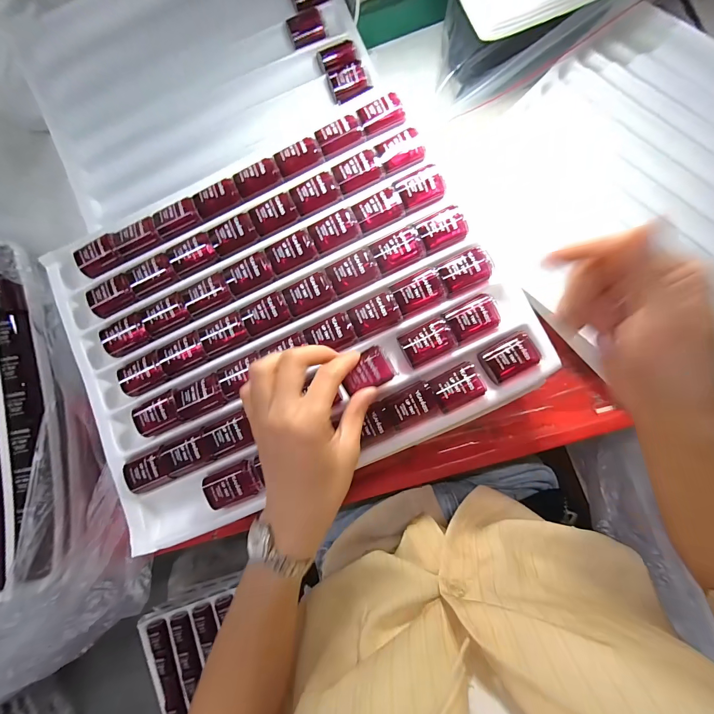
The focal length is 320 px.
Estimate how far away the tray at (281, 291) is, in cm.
29.1
